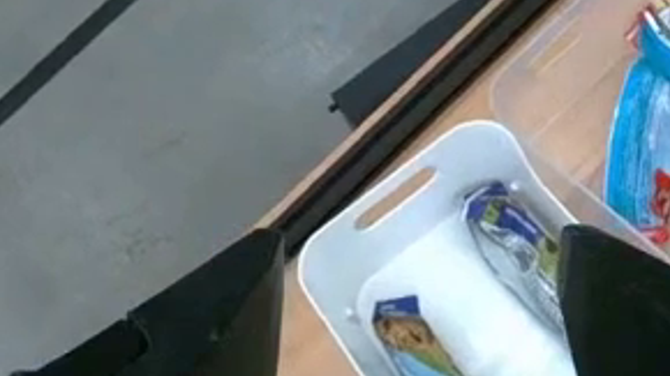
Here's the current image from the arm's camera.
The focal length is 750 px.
does the spot at pixel (356, 164) sit closer to the lens than the white tray seen at (347, 250) does
Return JSON.
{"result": false}
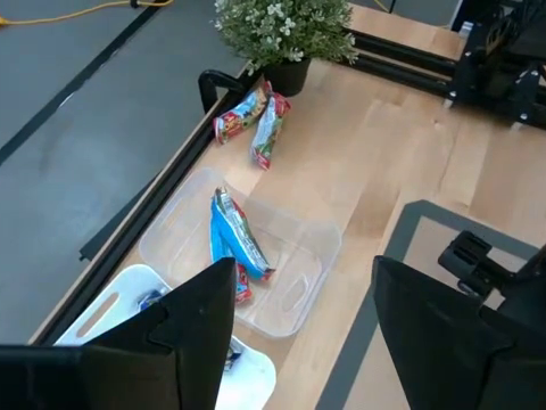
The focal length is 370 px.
does the spot at pixel (0, 275) sit closer to the lens than the white tray seen at (114, 313) does
Return JSON.
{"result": false}
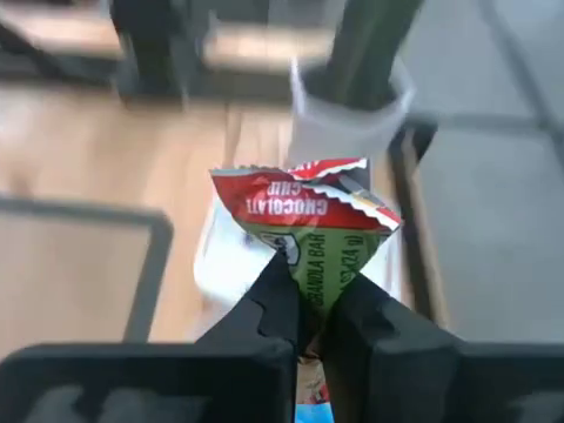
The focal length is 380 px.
does the spot at pixel (221, 236) sit closer to the lens than the granola bar seen at (307, 223) does
Return JSON.
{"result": false}
